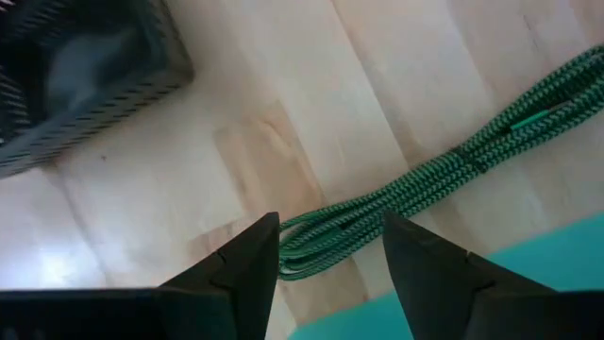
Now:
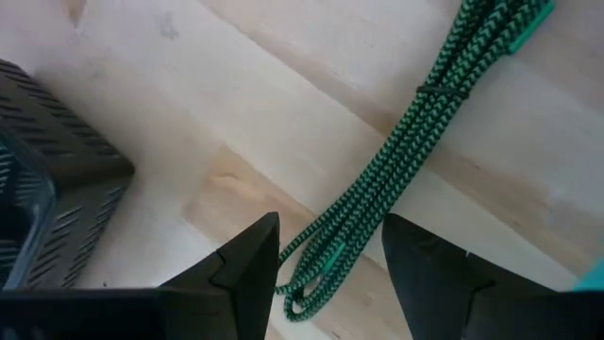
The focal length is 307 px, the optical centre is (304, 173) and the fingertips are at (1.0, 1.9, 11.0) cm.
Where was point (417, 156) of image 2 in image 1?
[428, 199]
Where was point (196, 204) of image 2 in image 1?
[230, 133]
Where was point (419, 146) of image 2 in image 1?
[432, 194]
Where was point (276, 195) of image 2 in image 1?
[301, 161]
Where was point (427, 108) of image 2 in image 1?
[455, 167]
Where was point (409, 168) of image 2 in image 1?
[418, 205]
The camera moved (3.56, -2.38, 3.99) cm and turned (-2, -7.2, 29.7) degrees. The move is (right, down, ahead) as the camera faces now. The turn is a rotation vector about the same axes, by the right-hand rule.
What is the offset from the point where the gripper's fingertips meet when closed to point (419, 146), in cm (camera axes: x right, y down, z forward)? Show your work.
In image 1: (432, 194)
Lens distortion: small
Corrected for the turn = (432, 194) rotated by (2, 7.2, -29.7) degrees = (469, 104)
Disparity in x = 469 - 419 = 50 px
Pixels from centre = 469 - 304 = 165 px
Depth = (focal length · move right - pixels from centre · move ahead) / disparity = (307 · 3.56 - 165 · 3.99) / 50 = (1092.92 - 658.35) / 50 = 434.57 / 50 = 8.7 cm
Right of the camera = (x - centre x) · depth / focal length = (419 - 304) · 8.7 / 307 = 3.3 cm
Down from the camera = (y - centre y) · depth / focal length = (146 - 173) · 8.7 / 307 = -0.8 cm
Offset = (right, down, depth) - fingertips = (3.3, -0.8, 8.7) - (1.0, 1.9, 11.0) = (2.3, -2.7, -2.3) cm
If I closed now, would that point be between the fingertips? no
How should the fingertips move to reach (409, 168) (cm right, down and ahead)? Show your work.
In image 1: (418, 205)
Lens distortion: small
Corrected for the turn = (418, 205) rotated by (2, 7.2, -29.7) degrees = (461, 122)
Disparity in x = 461 - 409 = 52 px
Pixels from centre = 461 - 304 = 157 px
Depth = (focal length · move right - pixels from centre · move ahead) / disparity = (307 · 3.56 - 157 · 3.99) / 52 = (1092.92 - 626.43) / 52 = 466.49 / 52 = 9.0 cm
Right of the camera = (x - centre x) · depth / focal length = (409 - 304) · 9.0 / 307 = 3.1 cm
Down from the camera = (y - centre y) · depth / focal length = (168 - 173) · 9.0 / 307 = -0.1 cm
Offset = (right, down, depth) - fingertips = (3.1, -0.1, 9.0) - (1.0, 1.9, 11.0) = (2.1, -2.0, -2.0) cm
If I closed now, would that point be between the fingertips? no
